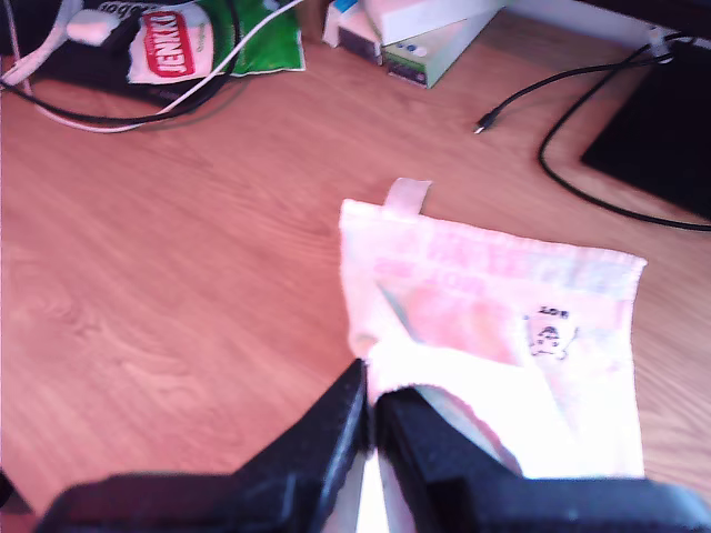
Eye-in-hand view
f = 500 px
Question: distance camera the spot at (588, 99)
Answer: 451 mm

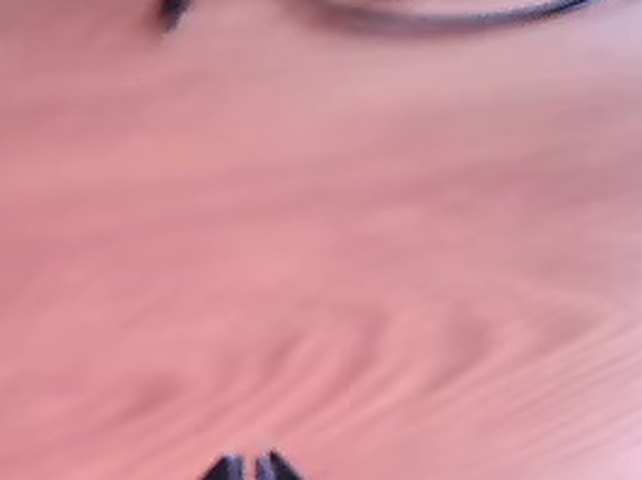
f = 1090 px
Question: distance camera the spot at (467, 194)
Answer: 351 mm

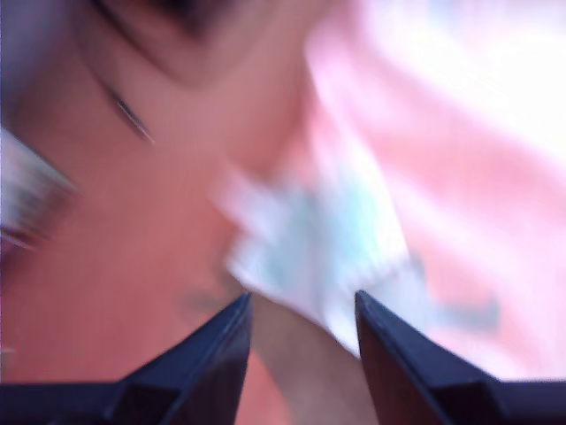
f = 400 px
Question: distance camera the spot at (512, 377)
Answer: 224 mm

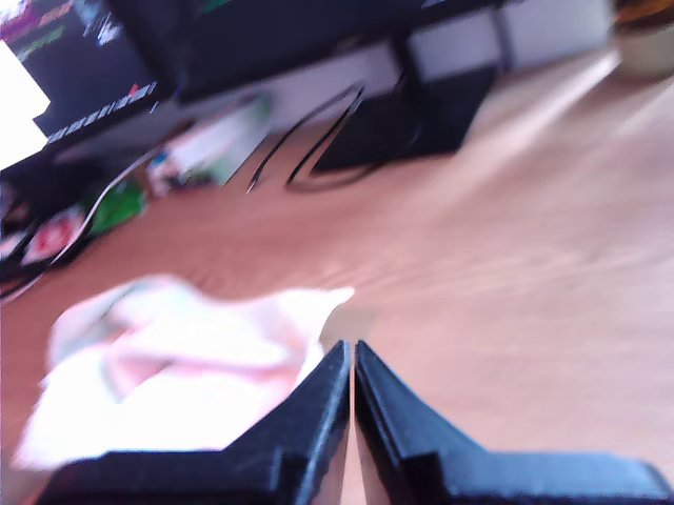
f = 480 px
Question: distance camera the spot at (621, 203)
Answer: 304 mm

